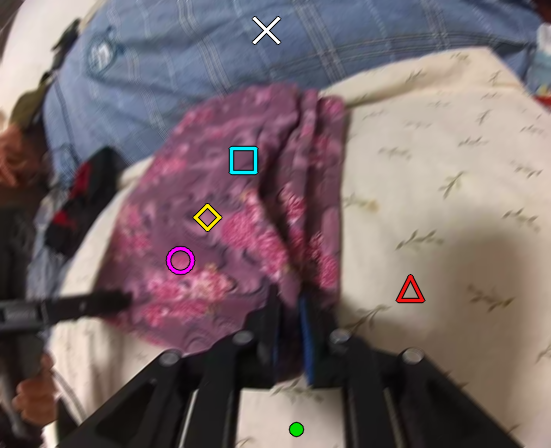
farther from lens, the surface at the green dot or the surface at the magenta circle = surface at the magenta circle
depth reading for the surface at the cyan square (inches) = 6.9
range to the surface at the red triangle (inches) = 4.0
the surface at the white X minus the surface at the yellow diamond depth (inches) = 2.2
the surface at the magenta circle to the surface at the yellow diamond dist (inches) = 1.6
